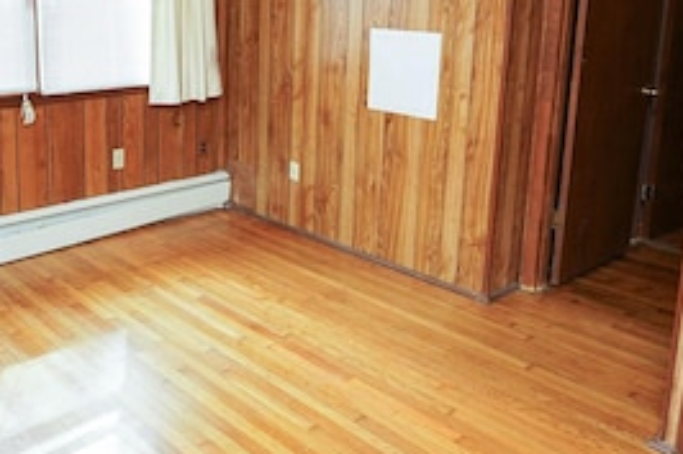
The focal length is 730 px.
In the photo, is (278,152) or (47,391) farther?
(278,152)

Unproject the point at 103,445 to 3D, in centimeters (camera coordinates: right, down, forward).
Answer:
(-80, 71, 244)

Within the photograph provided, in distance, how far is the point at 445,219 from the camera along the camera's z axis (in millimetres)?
3721

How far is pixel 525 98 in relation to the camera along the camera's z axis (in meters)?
3.56

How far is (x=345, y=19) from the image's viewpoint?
3858 millimetres

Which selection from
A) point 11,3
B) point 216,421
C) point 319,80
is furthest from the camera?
point 319,80

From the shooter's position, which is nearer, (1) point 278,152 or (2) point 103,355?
(2) point 103,355

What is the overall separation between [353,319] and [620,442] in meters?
1.14

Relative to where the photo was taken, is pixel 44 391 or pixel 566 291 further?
pixel 566 291

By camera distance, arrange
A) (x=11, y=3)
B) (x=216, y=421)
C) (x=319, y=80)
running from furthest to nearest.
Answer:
(x=319, y=80), (x=11, y=3), (x=216, y=421)

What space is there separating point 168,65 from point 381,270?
1.68m

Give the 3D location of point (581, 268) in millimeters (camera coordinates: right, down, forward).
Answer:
(1208, 179, 4123)

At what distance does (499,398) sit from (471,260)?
2.89 feet

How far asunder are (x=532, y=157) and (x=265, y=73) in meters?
1.64

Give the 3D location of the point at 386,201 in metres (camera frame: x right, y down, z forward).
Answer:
(0.21, -0.15, 3.94)

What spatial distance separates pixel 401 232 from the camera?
12.8 ft

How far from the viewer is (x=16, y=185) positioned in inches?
146

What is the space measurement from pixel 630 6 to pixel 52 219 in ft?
10.6

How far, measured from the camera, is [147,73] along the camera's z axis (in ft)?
13.6

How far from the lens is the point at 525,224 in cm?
380

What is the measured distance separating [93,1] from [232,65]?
3.44 feet

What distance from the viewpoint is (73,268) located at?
3746 millimetres

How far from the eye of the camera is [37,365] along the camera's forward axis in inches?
112
